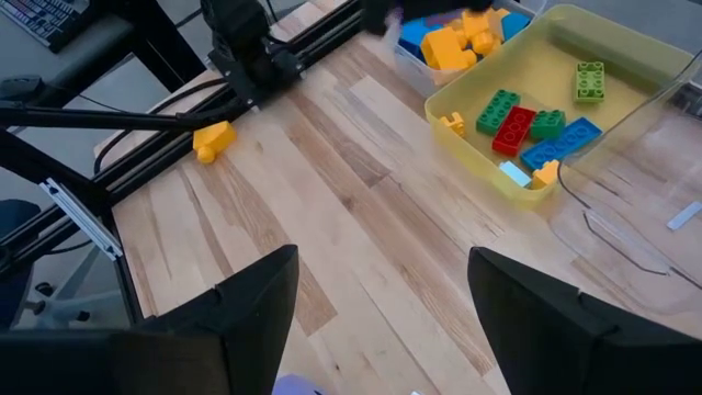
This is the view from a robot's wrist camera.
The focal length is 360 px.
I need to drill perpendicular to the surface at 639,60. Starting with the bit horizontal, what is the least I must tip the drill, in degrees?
4
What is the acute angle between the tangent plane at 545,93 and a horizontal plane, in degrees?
2
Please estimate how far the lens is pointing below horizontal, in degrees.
58
